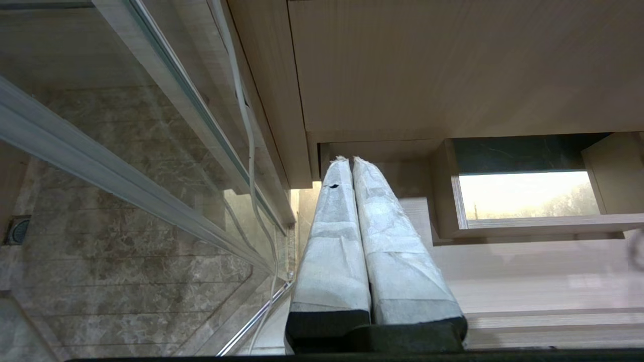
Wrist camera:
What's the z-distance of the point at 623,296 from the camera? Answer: Depth: 68.3 cm.
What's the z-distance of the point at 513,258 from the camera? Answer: Depth: 71.0 cm.
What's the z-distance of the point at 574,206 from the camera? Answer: Depth: 77.0 cm.
